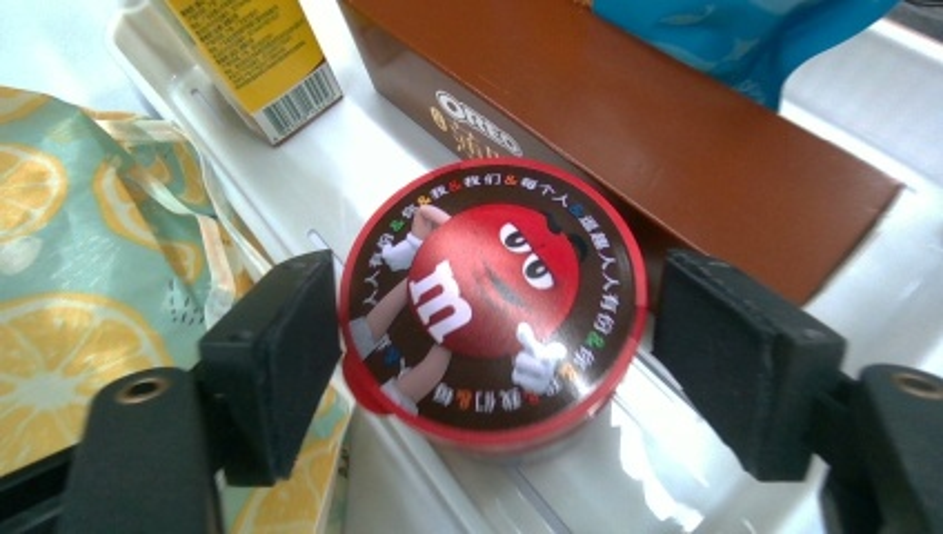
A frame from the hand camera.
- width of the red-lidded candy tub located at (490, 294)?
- Approximately 5.9 cm.
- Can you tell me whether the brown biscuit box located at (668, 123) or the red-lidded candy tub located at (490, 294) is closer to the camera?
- Going with the red-lidded candy tub.
